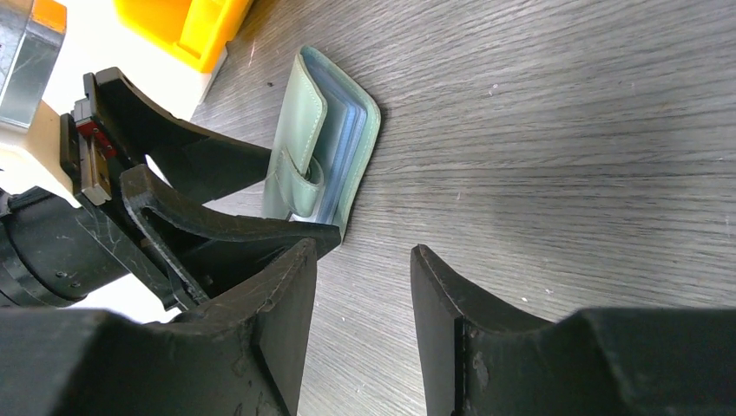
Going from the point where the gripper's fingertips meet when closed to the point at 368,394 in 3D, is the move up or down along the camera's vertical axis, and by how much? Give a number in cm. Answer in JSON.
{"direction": "down", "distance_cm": 11.6}

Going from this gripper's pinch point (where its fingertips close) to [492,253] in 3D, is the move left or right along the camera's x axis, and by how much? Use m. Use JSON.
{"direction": "right", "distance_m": 0.056}

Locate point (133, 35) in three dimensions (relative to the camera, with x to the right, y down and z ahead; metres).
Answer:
(-0.235, -0.173, 0.369)

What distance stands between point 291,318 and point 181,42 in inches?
10.21

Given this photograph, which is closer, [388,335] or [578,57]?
[578,57]

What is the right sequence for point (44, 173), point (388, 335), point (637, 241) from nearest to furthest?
point (637, 241), point (44, 173), point (388, 335)

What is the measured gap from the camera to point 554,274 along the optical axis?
5.62 inches

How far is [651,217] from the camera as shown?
11.4 centimetres

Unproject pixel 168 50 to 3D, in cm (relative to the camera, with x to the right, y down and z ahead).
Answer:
(-15.0, -11.9, 27.8)

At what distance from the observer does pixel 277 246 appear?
0.194 metres

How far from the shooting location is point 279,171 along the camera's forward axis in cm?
21.9

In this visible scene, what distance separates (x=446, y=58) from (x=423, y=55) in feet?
0.042

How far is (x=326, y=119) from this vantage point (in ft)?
0.679

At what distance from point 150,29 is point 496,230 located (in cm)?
27.7

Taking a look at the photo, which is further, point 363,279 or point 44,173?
point 363,279

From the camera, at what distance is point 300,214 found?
0.713 ft

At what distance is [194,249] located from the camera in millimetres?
166

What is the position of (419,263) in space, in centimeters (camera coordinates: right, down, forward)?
(1.6, 1.7, 11.8)

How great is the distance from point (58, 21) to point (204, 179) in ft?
0.450

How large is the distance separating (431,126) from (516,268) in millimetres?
72

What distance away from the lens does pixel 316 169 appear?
0.218 meters

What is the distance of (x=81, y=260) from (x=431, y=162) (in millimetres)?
168

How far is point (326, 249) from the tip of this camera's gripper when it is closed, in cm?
7.8

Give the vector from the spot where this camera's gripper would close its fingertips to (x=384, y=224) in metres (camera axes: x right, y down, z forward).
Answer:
(0.011, -0.009, 0.064)

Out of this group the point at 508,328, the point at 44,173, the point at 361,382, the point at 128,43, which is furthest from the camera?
the point at 128,43

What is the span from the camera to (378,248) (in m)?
0.222

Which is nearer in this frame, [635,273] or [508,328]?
[508,328]
